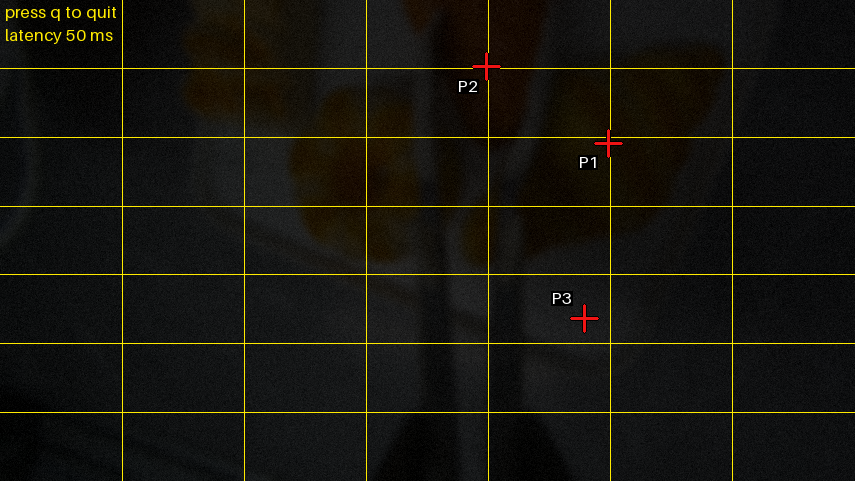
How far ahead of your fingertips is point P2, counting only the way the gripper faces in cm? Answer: Around 10.1 cm.
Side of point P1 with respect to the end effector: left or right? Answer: Right.
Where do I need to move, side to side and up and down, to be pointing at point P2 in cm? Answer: 0.9 cm to the right; 9.2 cm up.
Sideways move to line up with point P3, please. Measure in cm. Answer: 6.9 cm to the right.
